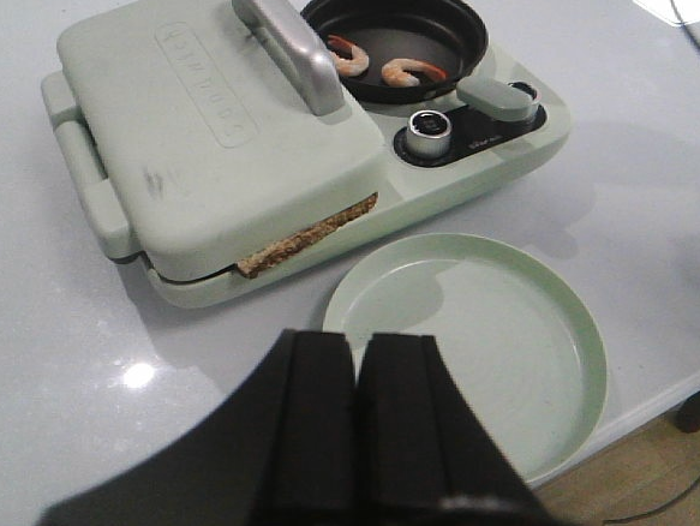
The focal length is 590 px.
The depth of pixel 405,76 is 48.8 cm.
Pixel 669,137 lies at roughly 53.9 cm from the camera.
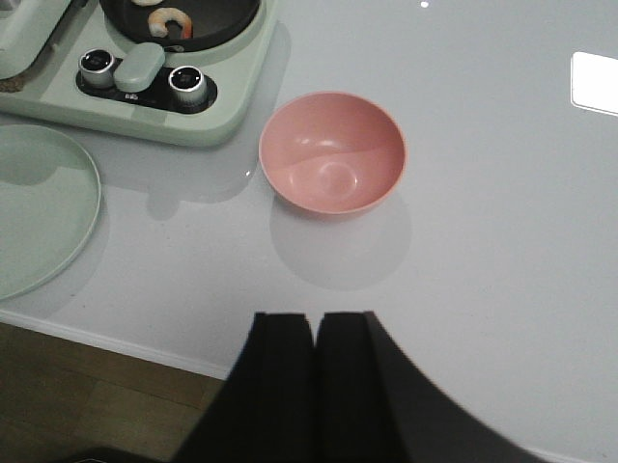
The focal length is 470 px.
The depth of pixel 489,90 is 54.1 cm.
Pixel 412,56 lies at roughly 56.2 cm from the camera.
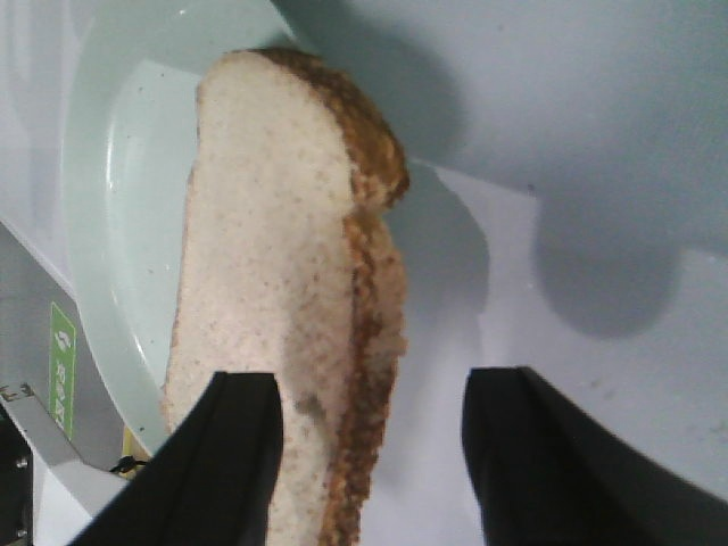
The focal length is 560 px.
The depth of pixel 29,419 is 45.0 cm.
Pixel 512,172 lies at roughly 13.2 cm from the camera.
